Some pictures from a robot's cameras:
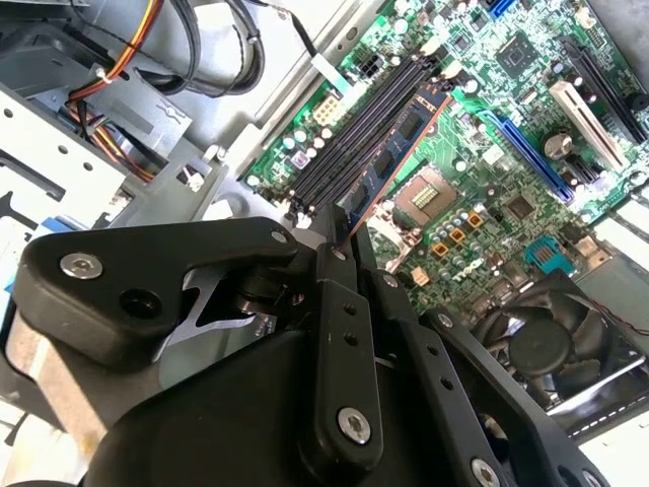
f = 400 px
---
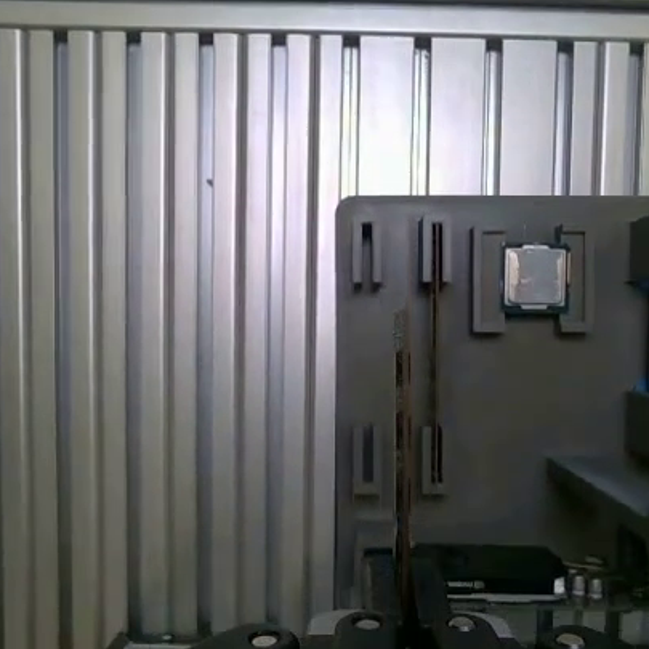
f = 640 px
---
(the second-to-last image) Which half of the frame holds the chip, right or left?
Right.
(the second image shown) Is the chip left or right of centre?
Right.
